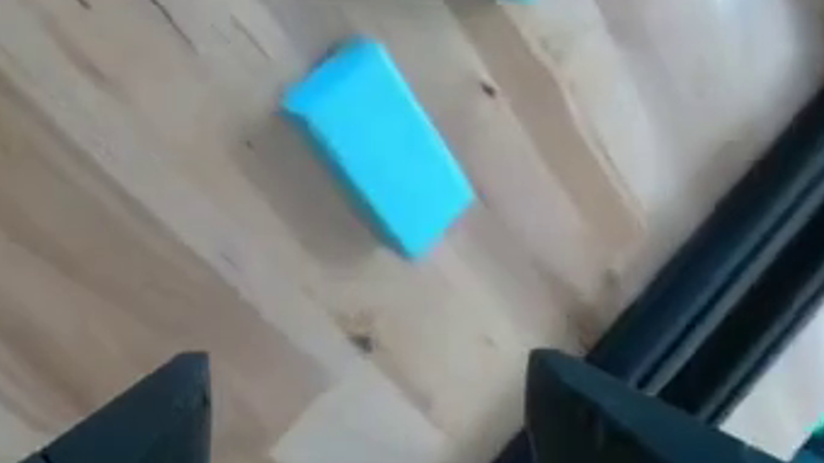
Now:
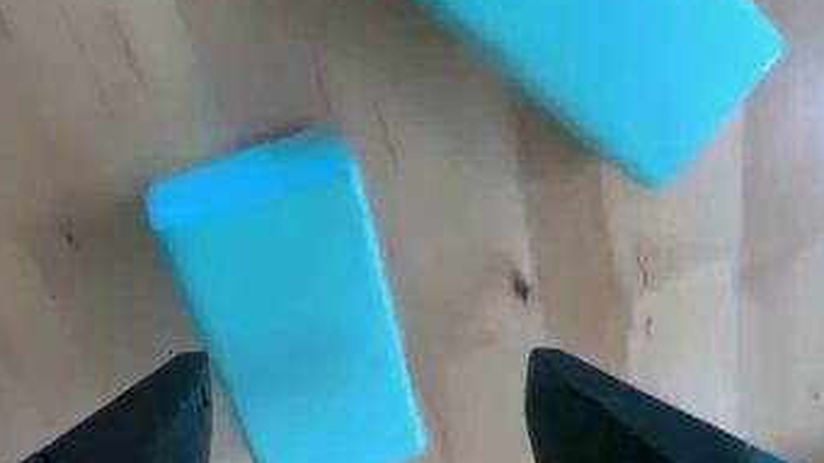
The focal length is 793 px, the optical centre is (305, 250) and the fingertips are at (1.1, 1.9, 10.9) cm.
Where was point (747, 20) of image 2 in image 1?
out of view
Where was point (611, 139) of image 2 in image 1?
out of view
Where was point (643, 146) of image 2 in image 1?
out of view
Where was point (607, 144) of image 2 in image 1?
out of view
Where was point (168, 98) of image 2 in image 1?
[274, 51]
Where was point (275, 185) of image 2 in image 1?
[348, 76]
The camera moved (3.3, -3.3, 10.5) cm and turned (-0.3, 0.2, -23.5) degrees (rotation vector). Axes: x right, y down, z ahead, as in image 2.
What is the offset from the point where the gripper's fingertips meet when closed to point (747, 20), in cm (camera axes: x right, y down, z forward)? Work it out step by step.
Same point in image 1: out of view, so can't triangulate
Estimated depth ≈ 11.8 cm
Right of the camera = (x − centre x) × depth / focal length = (747 − 305) × 11.8 / 793 = 6.6 cm
Down from the camera = (y − centre y) × depth / focal length = (20 − 250) × 11.8 / 793 = -3.4 cm
Offset = (right, down, depth) − fingertips = (6.6, -3.4, 11.8) − (1.1, 1.9, 10.9) = (5.5, -5.3, 0.9) cm
Between the fingers? no
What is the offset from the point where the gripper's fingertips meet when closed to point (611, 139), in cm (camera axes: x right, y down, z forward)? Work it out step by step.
Same point in image 1: out of view, so can't triangulate
Estimated depth ≈ 11.9 cm
Right of the camera = (x − centre x) × depth / focal length = (611 − 305) × 11.9 / 793 = 4.6 cm
Down from the camera = (y − centre y) × depth / focal length = (139 − 250) × 11.9 / 793 = -1.7 cm
Offset = (right, down, depth) − fingertips = (4.6, -1.7, 11.9) − (1.1, 1.9, 10.9) = (3.5, -3.6, 1.0) cm
Between the fingers? no
